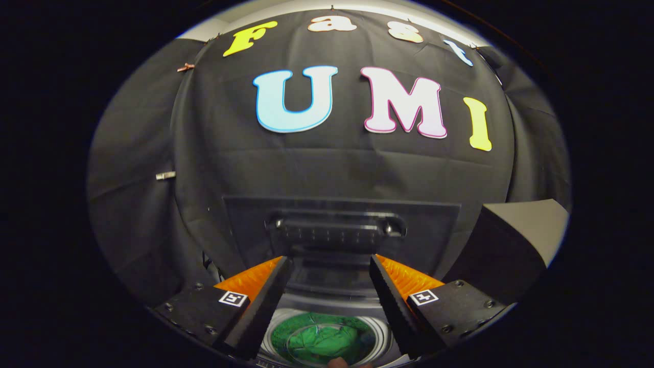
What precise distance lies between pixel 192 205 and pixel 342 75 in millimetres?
963

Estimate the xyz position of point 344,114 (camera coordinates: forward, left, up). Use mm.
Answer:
(530, -47, 306)

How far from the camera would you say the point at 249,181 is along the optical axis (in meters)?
0.609

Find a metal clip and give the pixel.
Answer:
[165,175]

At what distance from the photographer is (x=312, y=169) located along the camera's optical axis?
1.936 feet

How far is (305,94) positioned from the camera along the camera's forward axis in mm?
510

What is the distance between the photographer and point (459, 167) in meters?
0.560

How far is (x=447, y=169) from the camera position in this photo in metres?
0.567

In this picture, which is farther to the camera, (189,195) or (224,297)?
(189,195)

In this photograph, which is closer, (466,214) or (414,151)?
(414,151)

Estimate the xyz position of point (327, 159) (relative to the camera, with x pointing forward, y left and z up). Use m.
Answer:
(0.578, 0.012, 0.126)

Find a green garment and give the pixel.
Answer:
(322,338)

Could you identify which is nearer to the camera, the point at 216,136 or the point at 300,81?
the point at 300,81

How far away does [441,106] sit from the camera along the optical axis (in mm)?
493

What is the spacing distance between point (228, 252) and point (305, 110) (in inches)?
34.53

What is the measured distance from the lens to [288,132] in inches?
21.80

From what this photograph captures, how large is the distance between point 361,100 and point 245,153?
49.3 cm

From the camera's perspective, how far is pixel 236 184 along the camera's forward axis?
0.614m

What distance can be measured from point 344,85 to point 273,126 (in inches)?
12.40

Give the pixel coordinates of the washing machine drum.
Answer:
(380, 331)
